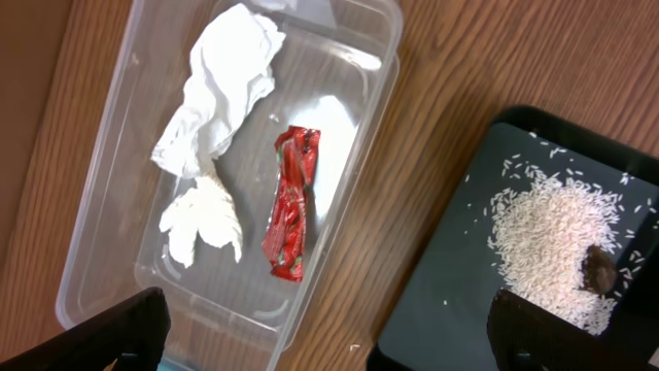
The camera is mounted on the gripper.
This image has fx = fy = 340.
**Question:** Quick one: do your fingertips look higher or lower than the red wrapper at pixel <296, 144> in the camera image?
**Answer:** In the camera image, the fingertips appear lower than the red wrapper at pixel <296, 144>.

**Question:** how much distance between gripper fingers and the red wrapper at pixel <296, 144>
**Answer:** It's 22.3 cm.

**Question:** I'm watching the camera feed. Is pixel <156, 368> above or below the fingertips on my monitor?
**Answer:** Pixel <156, 368> appears below the fingertips in the image.

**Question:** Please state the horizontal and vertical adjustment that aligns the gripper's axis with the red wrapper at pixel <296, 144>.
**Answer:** Go 2.9 cm to the left and 2.3 cm down.

